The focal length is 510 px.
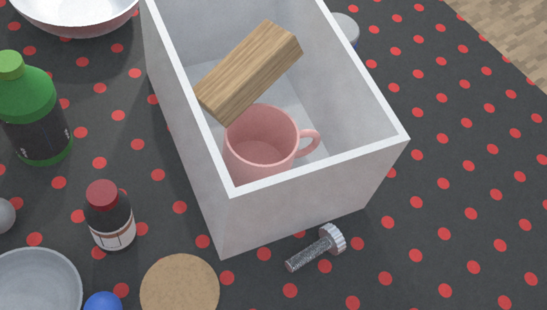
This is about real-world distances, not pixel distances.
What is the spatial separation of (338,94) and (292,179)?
7.10 inches

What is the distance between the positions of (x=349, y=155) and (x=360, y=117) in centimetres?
10.0

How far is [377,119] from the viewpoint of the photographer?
0.563 m

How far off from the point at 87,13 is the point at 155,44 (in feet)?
0.792

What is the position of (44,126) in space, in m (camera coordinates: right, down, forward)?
(-0.259, -0.033, 0.584)

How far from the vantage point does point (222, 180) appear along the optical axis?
0.477 meters

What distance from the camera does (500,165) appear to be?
2.431ft

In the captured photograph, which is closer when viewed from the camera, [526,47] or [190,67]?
[190,67]

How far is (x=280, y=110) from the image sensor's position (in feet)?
2.059

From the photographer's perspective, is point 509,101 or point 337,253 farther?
point 509,101

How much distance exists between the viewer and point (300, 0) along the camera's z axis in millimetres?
654

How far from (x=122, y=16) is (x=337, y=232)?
409 millimetres

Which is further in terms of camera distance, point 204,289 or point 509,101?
point 509,101

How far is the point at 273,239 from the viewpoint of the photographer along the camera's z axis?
62.9 cm

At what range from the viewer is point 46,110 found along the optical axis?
56.9 cm

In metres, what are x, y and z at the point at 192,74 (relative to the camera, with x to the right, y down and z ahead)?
(-0.117, -0.116, 0.745)

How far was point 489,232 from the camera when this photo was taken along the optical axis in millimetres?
682
